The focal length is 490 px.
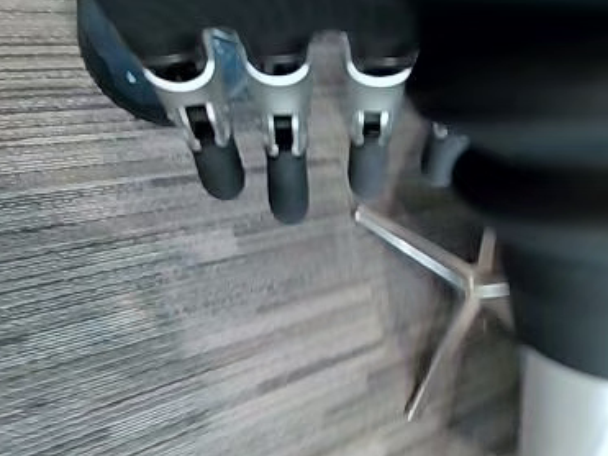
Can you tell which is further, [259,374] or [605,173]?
[259,374]

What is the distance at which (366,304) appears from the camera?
72.5 centimetres

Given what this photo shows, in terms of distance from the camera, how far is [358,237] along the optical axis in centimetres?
74.0

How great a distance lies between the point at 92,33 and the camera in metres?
0.553

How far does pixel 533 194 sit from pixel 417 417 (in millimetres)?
745

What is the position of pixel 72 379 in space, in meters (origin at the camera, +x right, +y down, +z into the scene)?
(-0.241, 0.161, 0.530)

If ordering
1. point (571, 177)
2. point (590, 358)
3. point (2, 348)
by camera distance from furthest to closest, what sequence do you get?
1. point (2, 348)
2. point (590, 358)
3. point (571, 177)

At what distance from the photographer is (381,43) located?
0.091 meters

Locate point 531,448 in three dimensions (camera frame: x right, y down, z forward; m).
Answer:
(0.063, 0.061, 0.128)

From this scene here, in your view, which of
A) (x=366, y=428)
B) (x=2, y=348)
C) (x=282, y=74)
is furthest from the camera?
(x=366, y=428)

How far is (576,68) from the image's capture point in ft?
0.179

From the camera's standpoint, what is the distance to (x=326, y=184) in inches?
28.86

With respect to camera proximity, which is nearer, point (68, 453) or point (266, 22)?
point (266, 22)

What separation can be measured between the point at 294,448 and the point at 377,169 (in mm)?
568

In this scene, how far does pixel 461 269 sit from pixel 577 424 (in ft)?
2.171

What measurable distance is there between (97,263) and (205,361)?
0.542 ft

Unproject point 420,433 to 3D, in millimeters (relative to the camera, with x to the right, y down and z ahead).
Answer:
(183, 319, 731)

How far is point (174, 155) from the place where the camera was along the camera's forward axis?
2.058 feet

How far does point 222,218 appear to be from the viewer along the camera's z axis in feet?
2.111

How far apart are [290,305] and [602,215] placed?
605 mm

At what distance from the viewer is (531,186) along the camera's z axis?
65mm

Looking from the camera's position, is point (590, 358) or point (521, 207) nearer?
point (521, 207)

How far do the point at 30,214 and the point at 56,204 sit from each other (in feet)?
0.087
